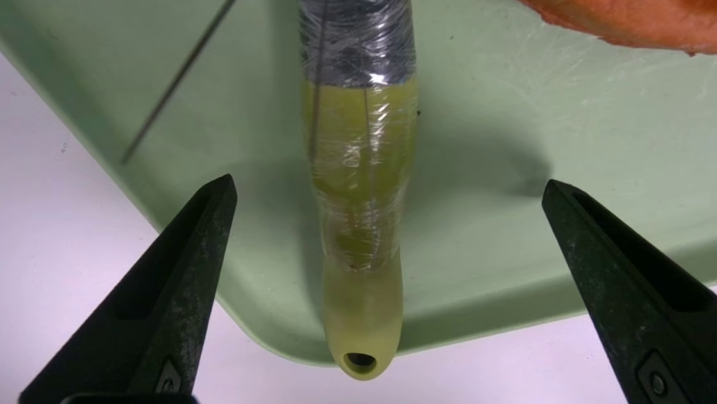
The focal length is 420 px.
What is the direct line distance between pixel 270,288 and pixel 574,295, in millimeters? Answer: 113 millimeters
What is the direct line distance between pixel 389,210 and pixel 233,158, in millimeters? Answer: 54 millimeters
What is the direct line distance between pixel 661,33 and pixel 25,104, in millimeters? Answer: 164 millimeters
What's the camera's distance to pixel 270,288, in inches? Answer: 6.3 inches
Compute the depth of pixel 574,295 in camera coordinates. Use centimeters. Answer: 15.0 centimeters
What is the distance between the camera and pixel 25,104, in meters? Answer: 0.126 meters
